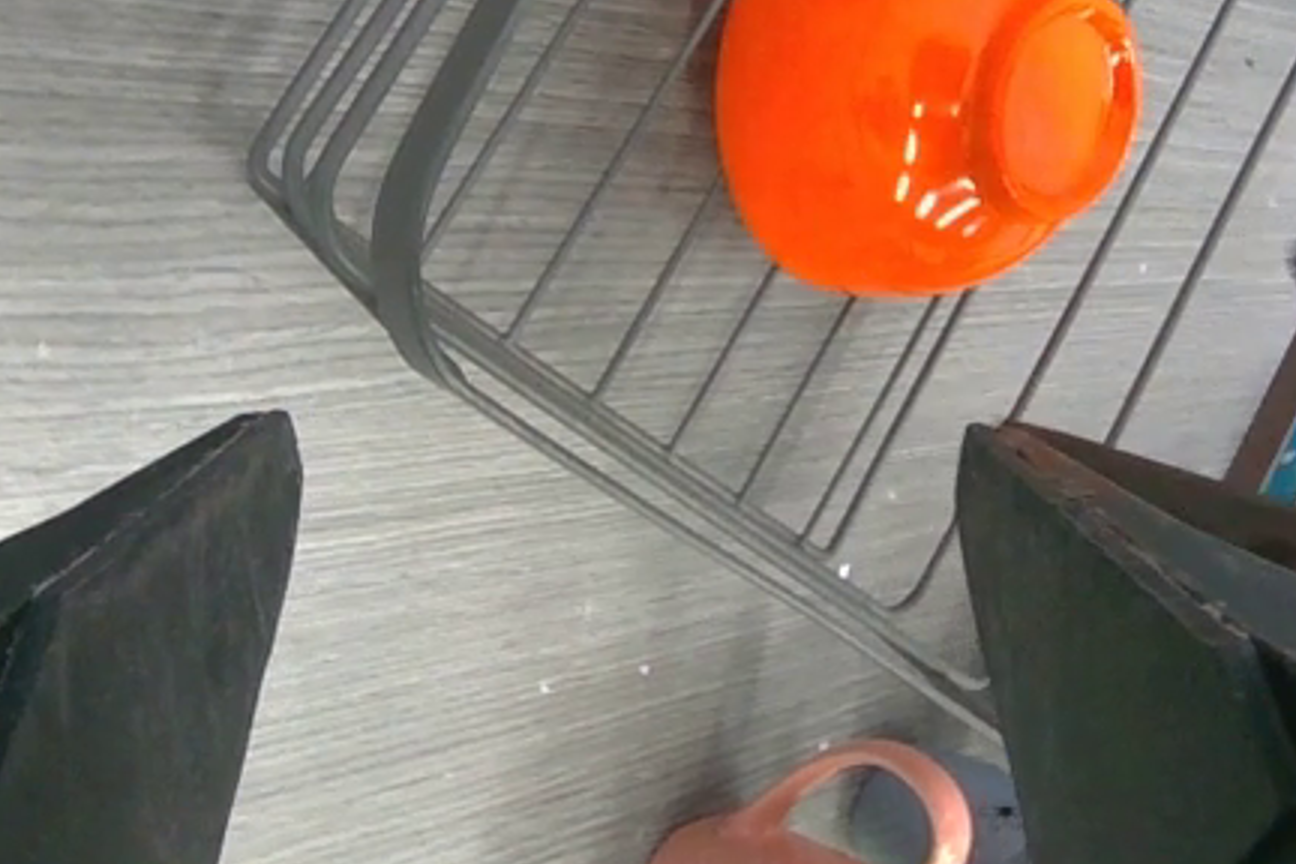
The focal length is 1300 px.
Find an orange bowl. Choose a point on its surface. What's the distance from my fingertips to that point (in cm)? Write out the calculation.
Where the fingertips would meet: pixel (617, 443), depth ≈ 14.9 cm
Orange bowl: pixel (922, 61), depth ≈ 28.0 cm
Ahead = object depth − fingertip depth = 28.0 − 14.9 = 13.1 cm
Right of the fingertips ≈ 6.3 cm
Down from the fingertips ≈ -6.6 cm
Straight-line distance = √(ahead² + right² + down²) = √(13.1² + 6.3² + (-6.6)²) = 16.0 cm
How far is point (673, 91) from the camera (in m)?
0.328
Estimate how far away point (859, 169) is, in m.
0.288
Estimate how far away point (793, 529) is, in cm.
39.4
